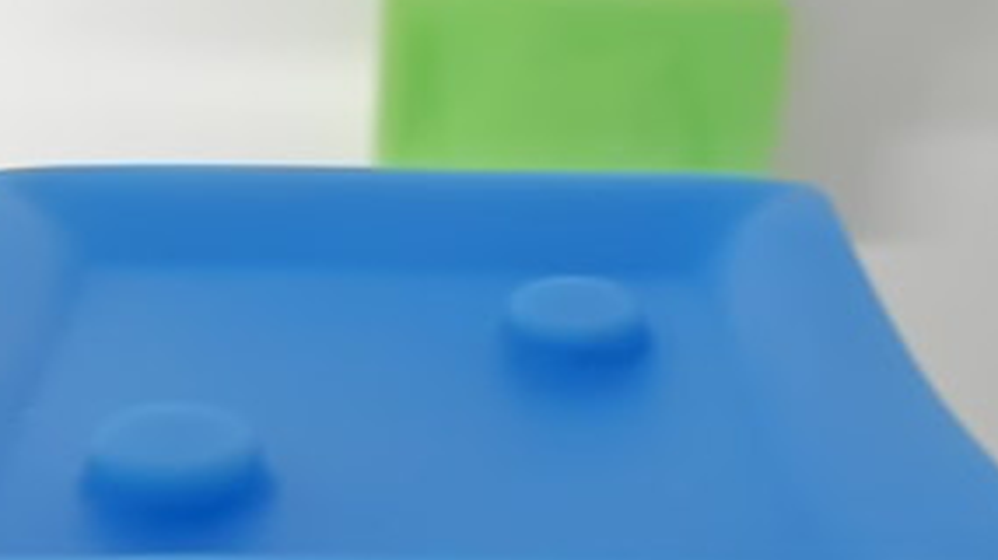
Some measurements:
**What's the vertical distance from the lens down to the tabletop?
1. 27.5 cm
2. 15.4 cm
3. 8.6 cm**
1. 27.5 cm

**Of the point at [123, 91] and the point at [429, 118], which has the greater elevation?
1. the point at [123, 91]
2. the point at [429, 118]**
2. the point at [429, 118]

